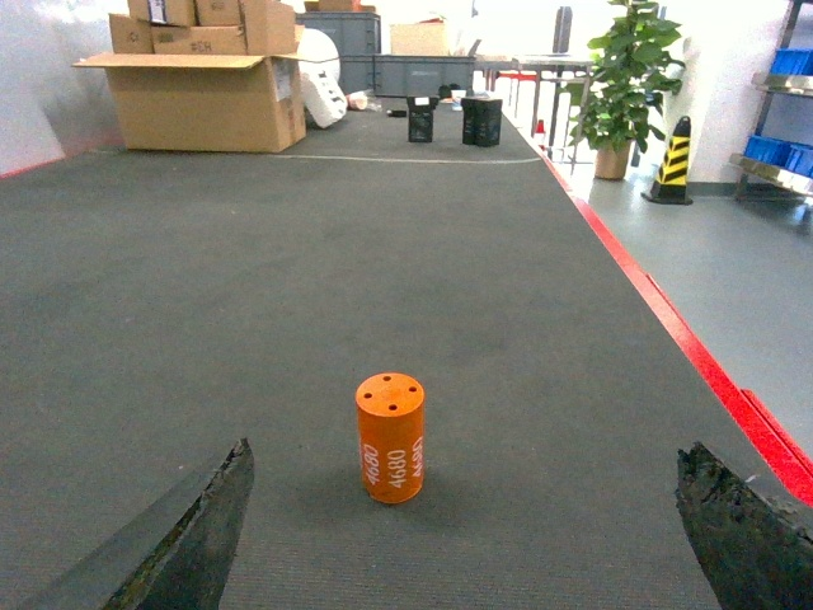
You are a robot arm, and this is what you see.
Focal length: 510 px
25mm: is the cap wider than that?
Yes

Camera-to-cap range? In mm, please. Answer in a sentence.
In this image, the depth of the cap is roughly 325mm.

